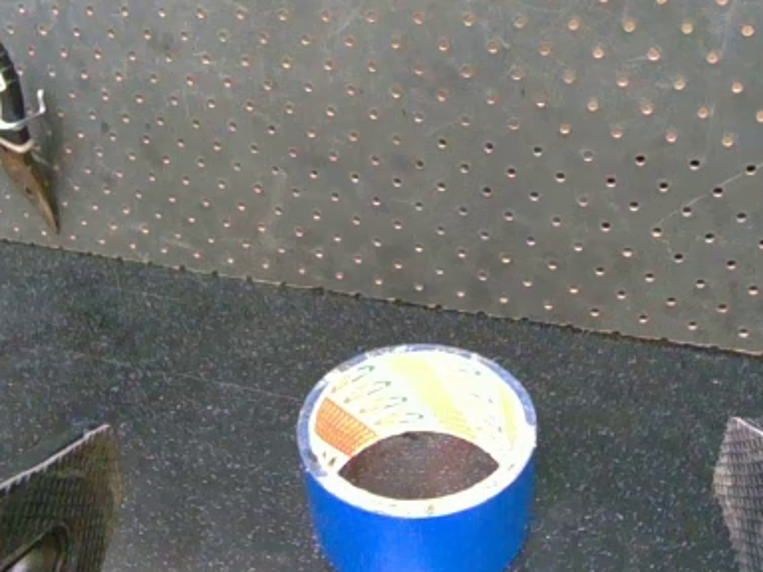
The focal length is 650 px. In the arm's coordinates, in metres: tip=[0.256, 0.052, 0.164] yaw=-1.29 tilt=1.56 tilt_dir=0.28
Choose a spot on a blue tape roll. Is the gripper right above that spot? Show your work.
Blue tape roll: pixel (422, 463)
Where the gripper would land: below the picture
Gap right in the picture ≈ -0.006 m
Gap up in the picture ≈ 0.138 m
Picture right, in the arm's axes = (cos(yaw), sin(yaw)) = (cos(-1.29), sin(-1.29)) = (0.277, -0.961)
Picture up, in the arm's axes = (-sin(yaw), cos(yaw)) = (0.961, 0.277)
Move = gap right · picture right + gap up · picture up = -0.006 · (0.277, -0.961) + 0.138 · (0.961, 0.277) = (0.131, 0.044) m
Goal = tip + move = (0.256, 0.052) + (0.131, 0.044) = (0.387, 0.096) m
Distance to move = √(0.131² + 0.044²) = 0.138 m
Lined up (within 0.02 m)? 0.138 ≥ 0.02, so no
